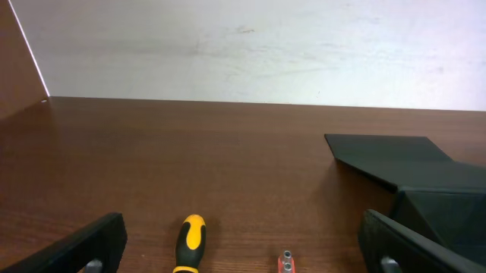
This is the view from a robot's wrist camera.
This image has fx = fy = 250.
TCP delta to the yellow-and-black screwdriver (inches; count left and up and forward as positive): (2.1, -5.1, 4.2)
